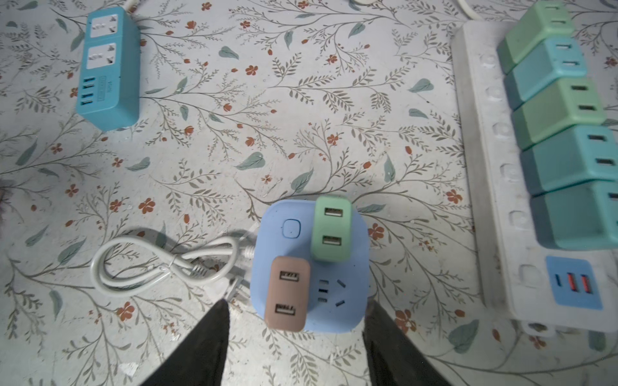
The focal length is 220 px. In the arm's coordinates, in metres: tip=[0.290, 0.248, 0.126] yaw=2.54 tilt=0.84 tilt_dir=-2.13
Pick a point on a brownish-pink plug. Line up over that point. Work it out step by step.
Brownish-pink plug: pixel (290, 294)
Going straight down, the gripper lands at: (298, 301)
Offset right in the picture ~ -0.005 m
Offset up in the picture ~ 0.004 m
Picture right, in the arm's axes = (cos(yaw), sin(yaw)) = (cos(2.54), sin(2.54)) = (-0.824, 0.566)
Picture up, in the arm's axes = (-sin(yaw), cos(yaw)) = (-0.566, -0.824)
Move = offset right * picture right + offset up * picture up = -0.005 * (-0.824, 0.566) + 0.004 * (-0.566, -0.824) = (0.002, -0.006) m
Goal = tip + move = (0.290, 0.248) + (0.002, -0.006) = (0.292, 0.242) m
Distance to move = sqrt(0.002**2 + (-0.006)**2) = 0.006 m
Lined up before moving (within 0.02 m)? 0.006 < 0.02, so yes
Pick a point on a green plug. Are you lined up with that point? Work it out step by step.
Green plug: pixel (331, 231)
Going straight down, the gripper lands at: (298, 301)
Offset right in the picture ~ 0.022 m
Offset up in the picture ~ 0.040 m
Picture right, in the arm's axes = (cos(yaw), sin(yaw)) = (cos(2.54), sin(2.54)) = (-0.824, 0.566)
Picture up, in the arm's axes = (-sin(yaw), cos(yaw)) = (-0.566, -0.824)
Move = offset right * picture right + offset up * picture up = 0.022 * (-0.824, 0.566) + 0.040 * (-0.566, -0.824) = (-0.041, -0.021) m
Goal = tip + move = (0.290, 0.248) + (-0.041, -0.021) = (0.249, 0.227) m
Distance to move = sqrt((-0.041)**2 + (-0.021)**2) = 0.046 m
Lined up (within 0.02 m)? 0.046 >= 0.02, so no
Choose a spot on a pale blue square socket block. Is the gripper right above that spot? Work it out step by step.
Pale blue square socket block: pixel (338, 320)
Going straight down, the gripper lands at: (298, 301)
Offset right in the picture ~ 0.029 m
Offset up in the picture ~ -0.017 m
Picture right, in the arm's axes = (cos(yaw), sin(yaw)) = (cos(2.54), sin(2.54)) = (-0.824, 0.566)
Picture up, in the arm's axes = (-sin(yaw), cos(yaw)) = (-0.566, -0.824)
Move = offset right * picture right + offset up * picture up = 0.029 * (-0.824, 0.566) + (-0.017) * (-0.566, -0.824) = (-0.014, 0.030) m
Goal = tip + move = (0.290, 0.248) + (-0.014, 0.030) = (0.276, 0.278) m
Distance to move = sqrt((-0.014)**2 + 0.030**2) = 0.033 m
Lined up (within 0.02 m)? 0.033 >= 0.02, so no
